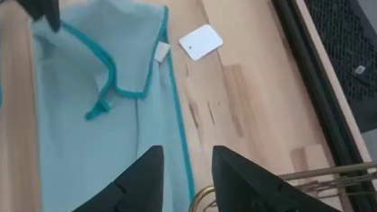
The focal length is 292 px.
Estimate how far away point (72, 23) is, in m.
0.37
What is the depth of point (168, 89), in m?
0.35
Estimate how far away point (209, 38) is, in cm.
37.4
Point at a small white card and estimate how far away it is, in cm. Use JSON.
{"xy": [201, 42], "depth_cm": 37.1}
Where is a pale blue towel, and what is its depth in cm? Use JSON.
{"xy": [115, 123], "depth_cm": 33.2}
